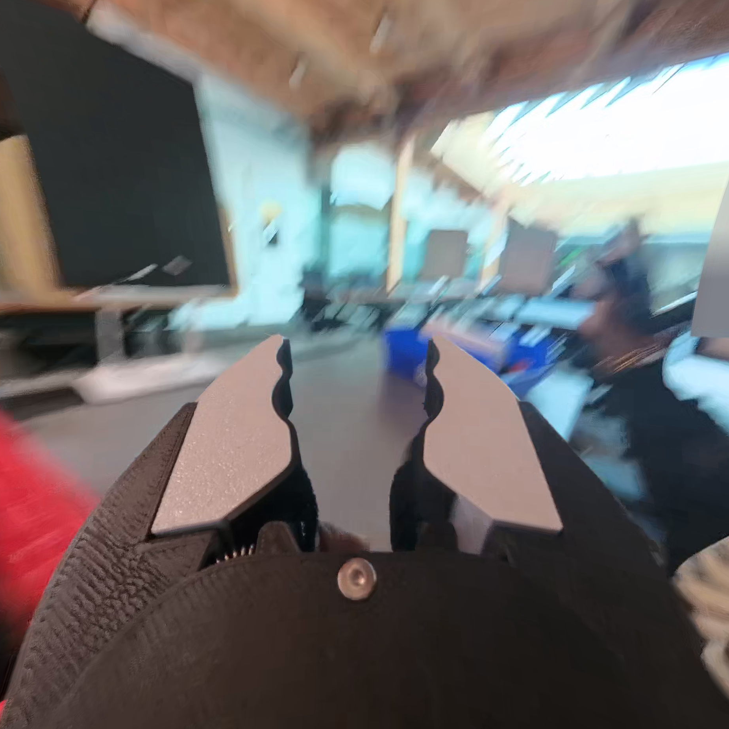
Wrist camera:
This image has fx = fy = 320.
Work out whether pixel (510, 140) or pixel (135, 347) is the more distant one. Of the pair pixel (510, 140) and pixel (135, 347), the one farther out is pixel (510, 140).
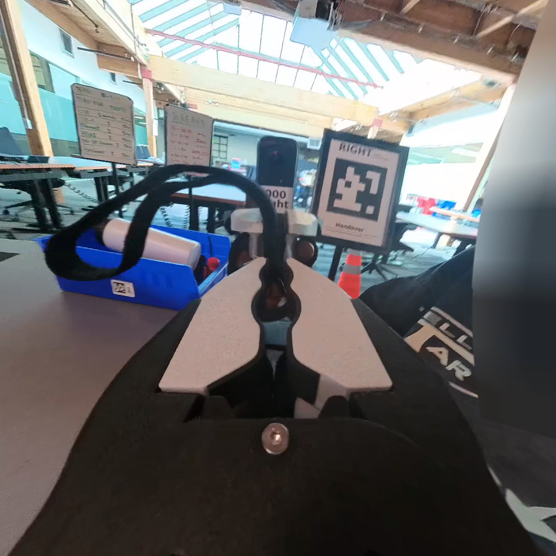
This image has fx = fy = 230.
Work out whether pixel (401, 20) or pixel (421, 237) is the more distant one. Of the pair pixel (401, 20) and pixel (421, 237), the one farther out is pixel (421, 237).
